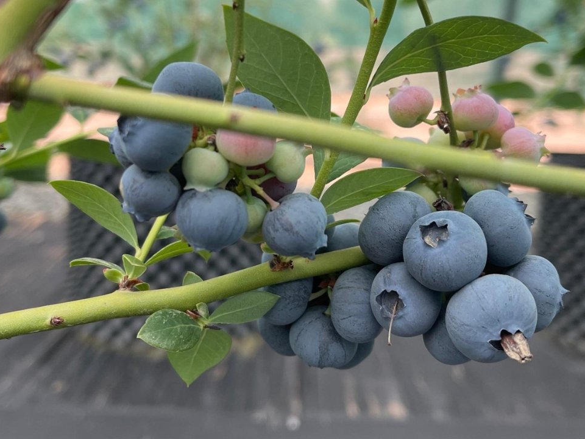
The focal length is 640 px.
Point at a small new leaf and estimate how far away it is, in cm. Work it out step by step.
Position in the image: (365, 186)
Edges: (320, 202), (417, 171)
Size in the image = √((417 − 320)² + (202 − 171)²) = 102 px
True size ≈ 2.2 cm
Distance = focal length × true size ÷ size in the image = 640 × 2.2 ÷ 102 = 13.8 cm
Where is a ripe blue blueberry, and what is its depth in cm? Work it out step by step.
Position in the image: (490, 316)
Edges: (453, 341), (527, 289)
Size in the image = √((527 − 453)² + (341 − 289)²) = 90 px
True size ≈ 1.8 cm
Distance = focal length × true size ÷ size in the image = 640 × 1.8 ÷ 90 = 12.8 cm
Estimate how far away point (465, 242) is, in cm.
12.7
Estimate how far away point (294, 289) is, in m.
0.144
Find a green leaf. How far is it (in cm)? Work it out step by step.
Position in the image: (452, 46)
Edges: (377, 68), (541, 36)
Size in the image = √((541 − 377)² + (68 − 36)²) = 167 px
True size ≈ 3.6 cm
Distance = focal length × true size ÷ size in the image = 640 × 3.6 ÷ 167 = 13.8 cm
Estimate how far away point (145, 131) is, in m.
0.111
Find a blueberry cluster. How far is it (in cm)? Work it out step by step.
Position in the image: (423, 286)
Edges: (259, 321), (549, 263)
Size in the image = √((549 − 259)² + (321 − 263)²) = 296 px
True size ≈ 6.2 cm
Distance = focal length × true size ÷ size in the image = 640 × 6.2 ÷ 296 = 13.4 cm
